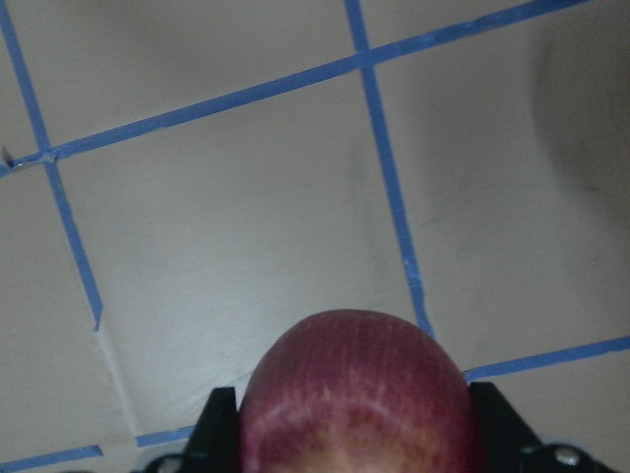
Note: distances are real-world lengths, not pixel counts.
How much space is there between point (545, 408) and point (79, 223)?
14.87 inches

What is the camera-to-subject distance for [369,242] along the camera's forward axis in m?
0.330

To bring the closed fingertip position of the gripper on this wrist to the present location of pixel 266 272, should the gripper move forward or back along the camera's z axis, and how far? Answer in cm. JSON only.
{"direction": "forward", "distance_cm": 18.1}

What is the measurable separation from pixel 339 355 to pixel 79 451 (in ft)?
1.193

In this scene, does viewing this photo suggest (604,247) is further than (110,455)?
No

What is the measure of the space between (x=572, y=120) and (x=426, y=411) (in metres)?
0.270

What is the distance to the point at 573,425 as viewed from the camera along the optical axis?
341 millimetres

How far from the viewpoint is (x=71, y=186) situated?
13.51 inches

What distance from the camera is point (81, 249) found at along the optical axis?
351 millimetres

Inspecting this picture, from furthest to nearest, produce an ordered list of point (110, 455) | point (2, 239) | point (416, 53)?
point (110, 455)
point (2, 239)
point (416, 53)

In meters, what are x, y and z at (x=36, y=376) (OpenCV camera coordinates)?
(-0.230, 0.115, 0.374)

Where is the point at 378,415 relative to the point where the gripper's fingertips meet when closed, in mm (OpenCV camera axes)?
(2, -16, -54)

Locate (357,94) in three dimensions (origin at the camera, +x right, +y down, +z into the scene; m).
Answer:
(0.028, -0.097, 0.313)

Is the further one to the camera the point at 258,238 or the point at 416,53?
the point at 258,238

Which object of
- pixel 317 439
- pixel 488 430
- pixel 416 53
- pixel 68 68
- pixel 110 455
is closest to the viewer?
pixel 317 439

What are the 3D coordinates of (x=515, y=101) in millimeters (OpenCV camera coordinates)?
(132, -90, 305)

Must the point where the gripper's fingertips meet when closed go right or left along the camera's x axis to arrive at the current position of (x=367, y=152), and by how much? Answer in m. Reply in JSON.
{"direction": "right", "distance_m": 0.023}

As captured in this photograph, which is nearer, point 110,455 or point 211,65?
point 211,65

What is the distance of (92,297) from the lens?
357mm

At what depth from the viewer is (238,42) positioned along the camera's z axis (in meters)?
0.314

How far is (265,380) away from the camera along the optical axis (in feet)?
0.424

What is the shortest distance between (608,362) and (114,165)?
15.29 inches

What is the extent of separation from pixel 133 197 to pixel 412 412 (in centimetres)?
29.0

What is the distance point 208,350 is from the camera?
14.02 inches

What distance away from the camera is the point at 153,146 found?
33.2 cm

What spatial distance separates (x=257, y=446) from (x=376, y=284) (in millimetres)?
227

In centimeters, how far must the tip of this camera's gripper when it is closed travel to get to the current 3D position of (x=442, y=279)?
18.9
